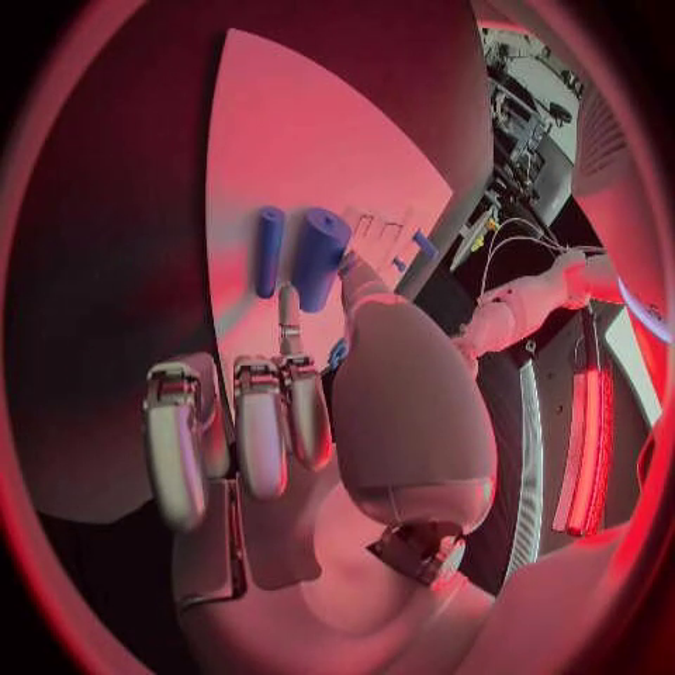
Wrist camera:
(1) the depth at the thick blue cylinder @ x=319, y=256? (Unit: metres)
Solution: Its depth is about 0.119 metres.
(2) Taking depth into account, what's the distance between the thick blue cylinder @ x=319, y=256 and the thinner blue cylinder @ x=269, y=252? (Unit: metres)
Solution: approx 0.033 metres
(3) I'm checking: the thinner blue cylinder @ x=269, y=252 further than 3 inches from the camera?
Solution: Yep
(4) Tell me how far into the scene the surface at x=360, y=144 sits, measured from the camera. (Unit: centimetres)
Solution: Estimated at 10.3 centimetres.
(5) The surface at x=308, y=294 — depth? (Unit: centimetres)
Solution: About 14.2 centimetres.
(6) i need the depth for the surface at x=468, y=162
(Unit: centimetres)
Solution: Roughly 23.3 centimetres.
